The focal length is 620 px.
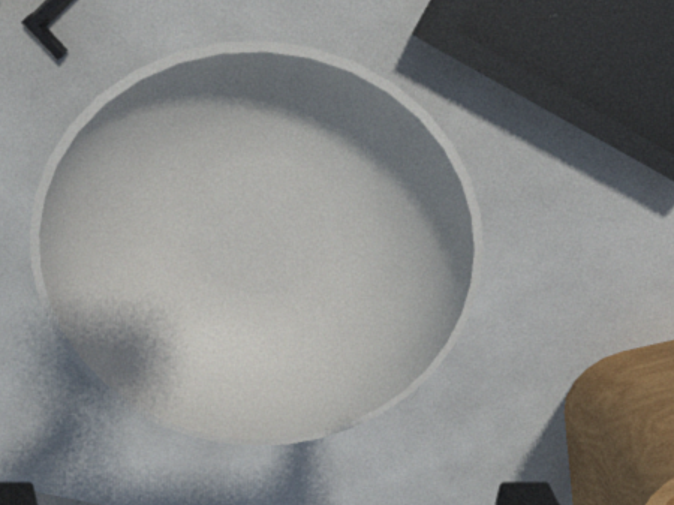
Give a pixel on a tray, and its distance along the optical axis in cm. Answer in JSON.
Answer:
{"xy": [625, 21], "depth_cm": 22.2}

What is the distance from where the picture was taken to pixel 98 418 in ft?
0.93

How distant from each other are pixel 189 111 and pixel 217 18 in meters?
0.03

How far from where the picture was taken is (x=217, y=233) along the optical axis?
0.24 metres

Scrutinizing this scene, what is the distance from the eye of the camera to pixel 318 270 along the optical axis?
0.830 ft

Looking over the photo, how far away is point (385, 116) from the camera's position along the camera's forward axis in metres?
0.21

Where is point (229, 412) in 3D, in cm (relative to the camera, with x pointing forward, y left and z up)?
(24.6, 4.4, -6.5)

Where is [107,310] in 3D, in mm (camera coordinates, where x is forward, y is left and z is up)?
(231, 89, -22)

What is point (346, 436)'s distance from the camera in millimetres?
299

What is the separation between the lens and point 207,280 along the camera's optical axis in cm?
25.0

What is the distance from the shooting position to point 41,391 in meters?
0.27

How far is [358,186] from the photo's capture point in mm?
238
